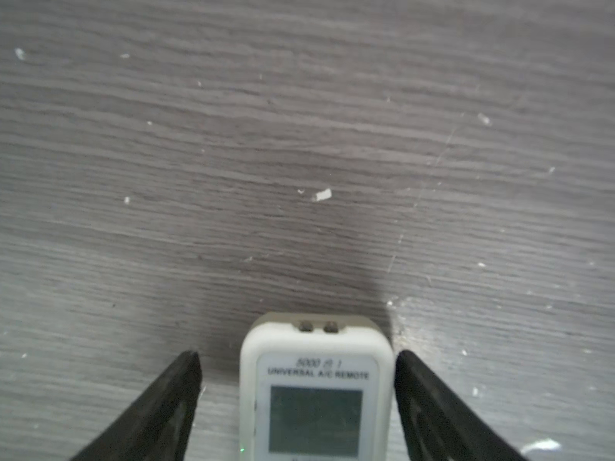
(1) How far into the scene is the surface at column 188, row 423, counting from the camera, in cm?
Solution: From where the picture was taken, the surface at column 188, row 423 is about 8.5 centimetres away.
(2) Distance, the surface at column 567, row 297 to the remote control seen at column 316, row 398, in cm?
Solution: The distance of the surface at column 567, row 297 from the remote control seen at column 316, row 398 is about 10.3 centimetres.
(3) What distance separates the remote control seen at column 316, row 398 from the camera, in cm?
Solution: Relative to the camera, the remote control seen at column 316, row 398 sits at a depth of 8.4 centimetres.
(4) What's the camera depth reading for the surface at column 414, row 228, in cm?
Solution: In camera coordinates, the surface at column 414, row 228 has a depth of 9.9 centimetres.
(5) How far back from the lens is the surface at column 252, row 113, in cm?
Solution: The surface at column 252, row 113 is at a depth of 8.9 centimetres.
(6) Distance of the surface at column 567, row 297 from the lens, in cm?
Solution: The distance between the lens and the surface at column 567, row 297 is 10.6 centimetres.
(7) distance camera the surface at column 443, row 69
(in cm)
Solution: The distance from the camera to the surface at column 443, row 69 comes out to 9.0 centimetres.
